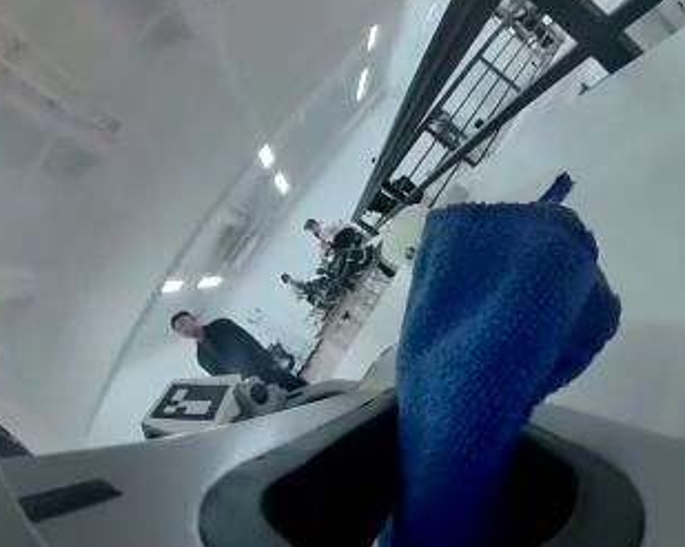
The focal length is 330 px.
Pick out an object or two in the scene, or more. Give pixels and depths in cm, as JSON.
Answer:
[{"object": "blue cloth", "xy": [493, 324], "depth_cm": 7.8}]

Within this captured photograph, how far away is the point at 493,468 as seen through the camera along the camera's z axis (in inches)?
2.98

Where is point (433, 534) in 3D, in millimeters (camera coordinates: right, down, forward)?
(20, 72, 79)

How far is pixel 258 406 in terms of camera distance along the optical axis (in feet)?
0.899

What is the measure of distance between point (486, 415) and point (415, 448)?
0.021 metres

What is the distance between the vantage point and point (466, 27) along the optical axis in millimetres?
528

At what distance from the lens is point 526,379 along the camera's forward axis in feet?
0.244

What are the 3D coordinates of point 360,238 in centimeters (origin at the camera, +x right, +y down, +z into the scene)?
(10.4, -21.6, 206.1)

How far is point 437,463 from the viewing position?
0.080 meters

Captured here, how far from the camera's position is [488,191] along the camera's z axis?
0.522 meters

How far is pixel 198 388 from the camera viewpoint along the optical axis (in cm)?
28.1

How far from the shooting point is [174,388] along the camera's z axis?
28.0 centimetres
